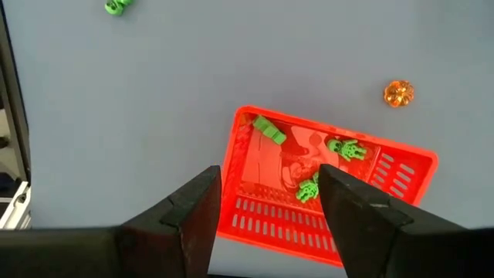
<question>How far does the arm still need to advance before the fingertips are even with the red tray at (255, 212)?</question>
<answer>10 cm</answer>
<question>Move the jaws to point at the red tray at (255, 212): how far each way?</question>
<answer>0 cm to the left; 9 cm down</answer>
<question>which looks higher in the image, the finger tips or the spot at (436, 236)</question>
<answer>the finger tips</answer>
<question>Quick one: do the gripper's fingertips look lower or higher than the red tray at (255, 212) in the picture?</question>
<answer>higher</answer>
